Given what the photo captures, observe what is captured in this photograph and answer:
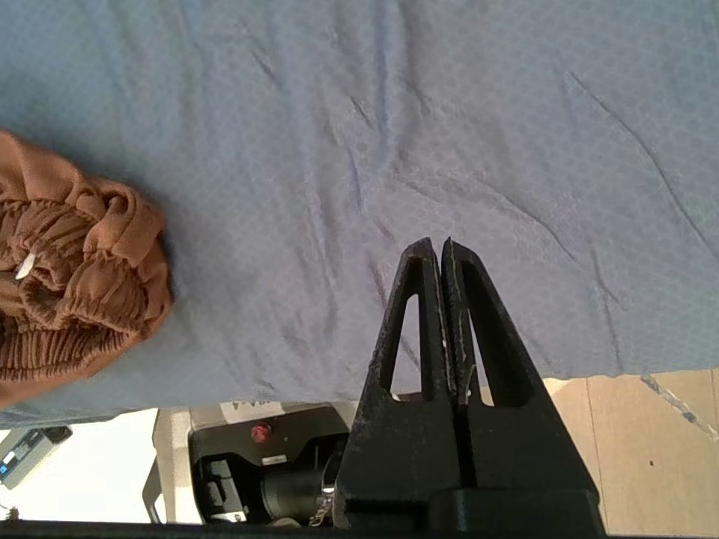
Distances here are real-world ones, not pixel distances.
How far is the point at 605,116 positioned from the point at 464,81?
0.255 feet

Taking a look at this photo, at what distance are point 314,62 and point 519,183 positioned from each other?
0.14 m

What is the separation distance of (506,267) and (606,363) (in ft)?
0.32

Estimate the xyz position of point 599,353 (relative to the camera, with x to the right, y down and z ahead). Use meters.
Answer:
(0.156, 0.055, 0.300)

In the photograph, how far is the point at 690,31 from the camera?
0.22 m

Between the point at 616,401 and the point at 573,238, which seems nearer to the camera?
the point at 573,238

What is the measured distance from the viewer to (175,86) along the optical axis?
0.32m

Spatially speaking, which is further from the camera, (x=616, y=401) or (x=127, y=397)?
(x=616, y=401)

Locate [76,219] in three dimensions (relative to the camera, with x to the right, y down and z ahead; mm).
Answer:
(-181, -32, 323)

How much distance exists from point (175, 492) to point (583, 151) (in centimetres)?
87.7

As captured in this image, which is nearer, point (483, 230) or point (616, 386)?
point (483, 230)

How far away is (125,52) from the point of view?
1.073ft

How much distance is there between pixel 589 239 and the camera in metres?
0.27

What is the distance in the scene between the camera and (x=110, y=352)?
0.34m

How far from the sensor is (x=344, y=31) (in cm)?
27.0

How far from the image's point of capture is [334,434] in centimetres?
74.1

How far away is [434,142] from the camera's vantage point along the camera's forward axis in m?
0.27
